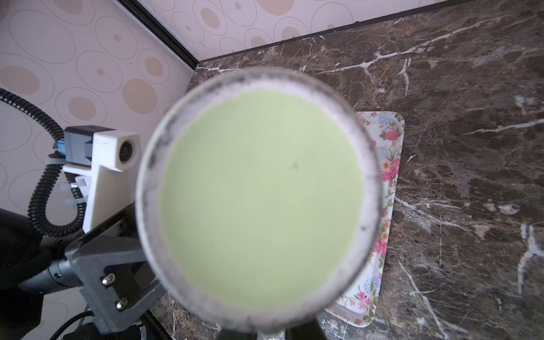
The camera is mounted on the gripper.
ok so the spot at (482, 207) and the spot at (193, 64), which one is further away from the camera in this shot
Looks like the spot at (193, 64).
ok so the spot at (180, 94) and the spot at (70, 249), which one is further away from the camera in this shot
Looks like the spot at (180, 94).
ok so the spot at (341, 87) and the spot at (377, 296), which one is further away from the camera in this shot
Looks like the spot at (341, 87).
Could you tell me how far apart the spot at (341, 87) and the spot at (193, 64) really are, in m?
Around 0.614 m.
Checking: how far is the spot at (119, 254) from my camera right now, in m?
I'd estimate 0.132 m.
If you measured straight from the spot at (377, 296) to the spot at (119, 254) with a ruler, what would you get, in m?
Roughly 0.286 m in a straight line.
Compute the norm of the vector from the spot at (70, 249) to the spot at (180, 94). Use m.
Looks like 0.720 m.
